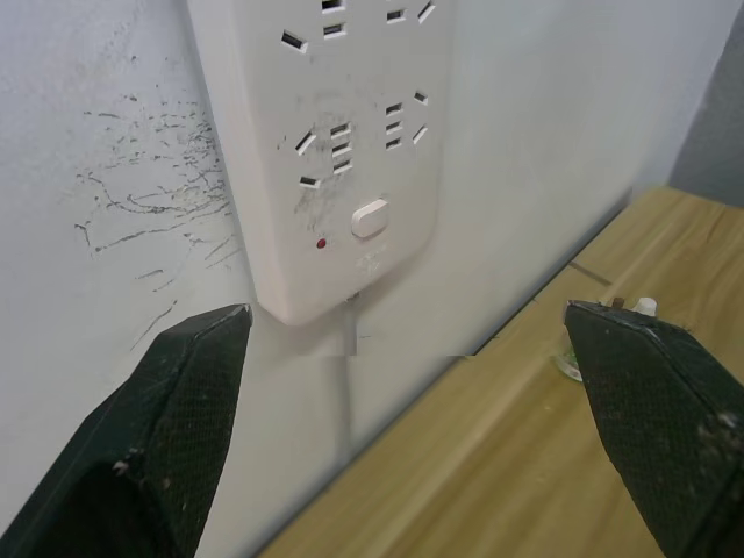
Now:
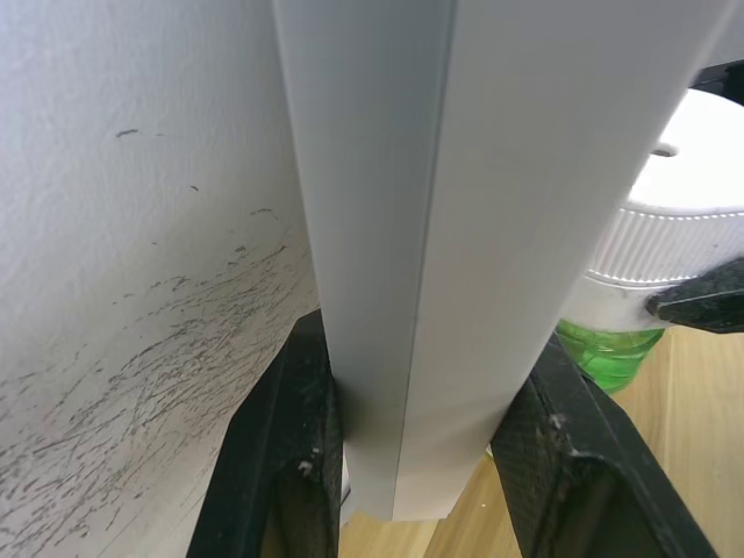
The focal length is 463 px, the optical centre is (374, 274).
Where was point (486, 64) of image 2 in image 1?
out of view
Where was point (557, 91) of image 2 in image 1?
out of view
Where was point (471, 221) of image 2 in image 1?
out of view
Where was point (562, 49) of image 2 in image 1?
out of view
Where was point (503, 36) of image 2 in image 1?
out of view
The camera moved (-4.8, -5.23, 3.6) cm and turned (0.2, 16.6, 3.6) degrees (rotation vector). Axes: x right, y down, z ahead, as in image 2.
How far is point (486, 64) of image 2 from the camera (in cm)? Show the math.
In image 1: out of view, so can't triangulate
Depth by eye ~ 3.8 cm
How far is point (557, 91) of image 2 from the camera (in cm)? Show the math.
In image 1: out of view, so can't triangulate
Depth by eye ~ 4.0 cm
